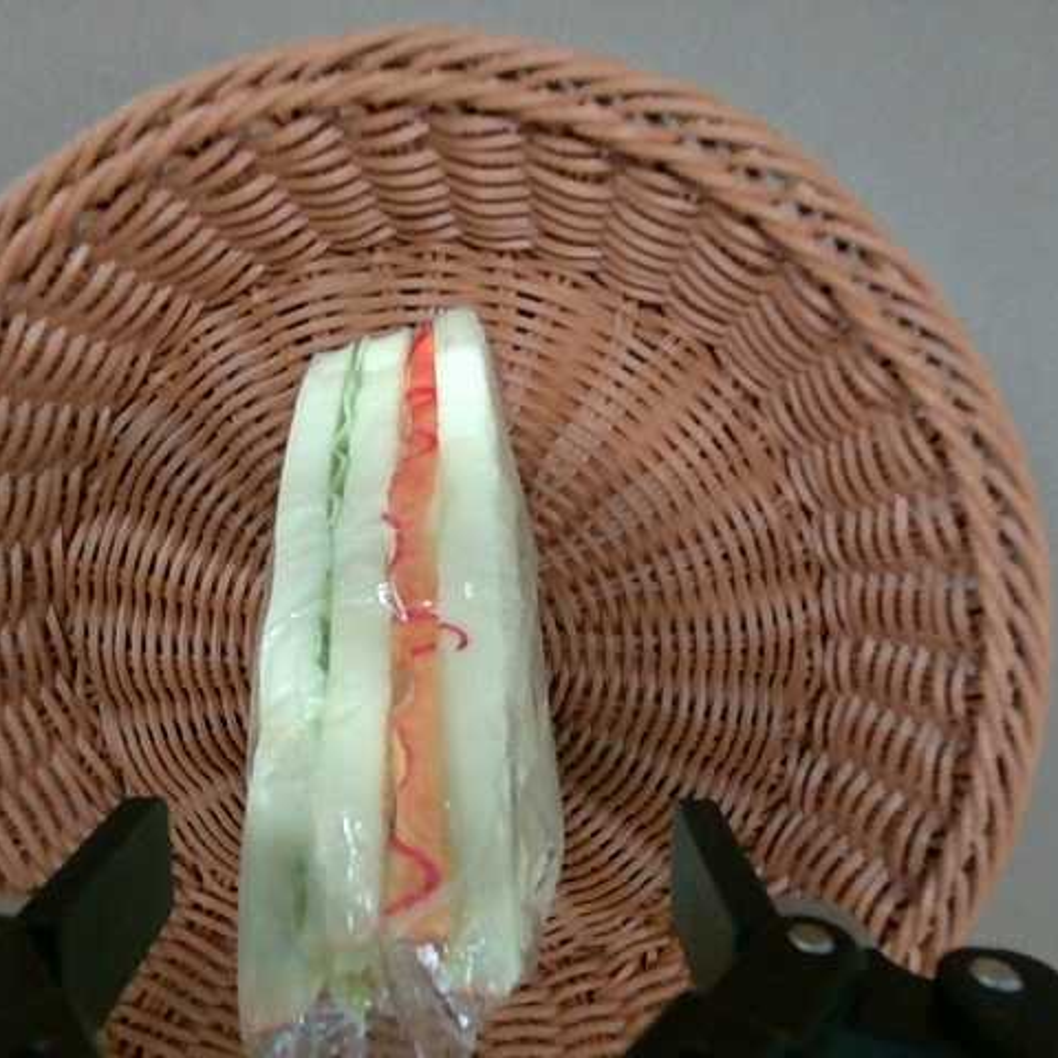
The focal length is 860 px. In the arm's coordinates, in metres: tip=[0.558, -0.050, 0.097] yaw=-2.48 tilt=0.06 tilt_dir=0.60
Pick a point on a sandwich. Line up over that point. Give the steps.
Sandwich: at (408, 662)
Going straight down, the gripper lands at: (427, 814)
Offset right in the picture ≈ -0.003 m
Offset up in the picture ≈ 0.029 m
Picture right, in the arm's axes = (cos(yaw), sin(yaw)) = (cos(-2.48), sin(-2.48)) = (-0.789, -0.614)
Picture up, in the arm's axes = (-sin(yaw), cos(yaw)) = (0.614, -0.789)
Move = offset right × picture right + offset up × picture up = -0.003 × (-0.789, -0.614) + 0.029 × (0.614, -0.789) = (0.020, -0.021) m
Target = tip + move = (0.558, -0.050) + (0.020, -0.021) = (0.578, -0.071) m
Distance to move = √(0.020² + (-0.021)²) = 0.029 m
Lined up already (within 0.02 m)? 0.029 ≥ 0.02, so no
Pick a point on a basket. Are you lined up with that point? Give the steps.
Basket: at (772, 552)
Going straight down, the gripper lands at: (427, 814)
Offset right in the picture ≈ 0.085 m
Offset up in the picture ≈ 0.035 m
Picture right, in the arm's axes = (cos(yaw), sin(yaw)) = (cos(-2.48), sin(-2.48)) = (-0.789, -0.614)
Picture up, in the arm's axes = (-sin(yaw), cos(yaw)) = (0.614, -0.789)
Move = offset right × picture right + offset up × picture up = 0.085 × (-0.789, -0.614) + 0.035 × (0.614, -0.789) = (-0.046, -0.080) m
Target = tip + move = (0.558, -0.050) + (-0.046, -0.080) = (0.512, -0.130) m
Distance to move = √((-0.046)² + (-0.080)²) = 0.092 m
Lined up (within 0.02 m)? 0.092 ≥ 0.02, so no
